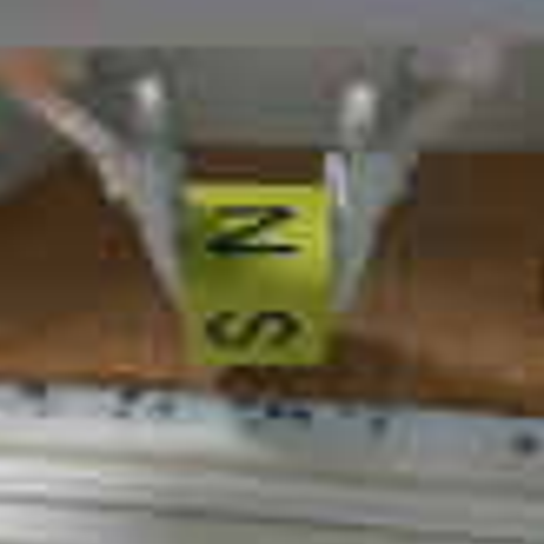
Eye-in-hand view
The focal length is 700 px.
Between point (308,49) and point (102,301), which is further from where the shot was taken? Point (308,49)
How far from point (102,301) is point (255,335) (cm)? Roughly 7.9 cm
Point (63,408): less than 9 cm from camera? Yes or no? No
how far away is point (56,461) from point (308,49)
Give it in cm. Roughly 33.8 cm
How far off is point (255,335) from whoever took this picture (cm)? Roughly 18.3 cm
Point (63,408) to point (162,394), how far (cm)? Roughly 3.0 cm
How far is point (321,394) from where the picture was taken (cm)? Roughly 18.6 cm
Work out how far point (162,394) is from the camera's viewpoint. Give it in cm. Roughly 19.4 cm
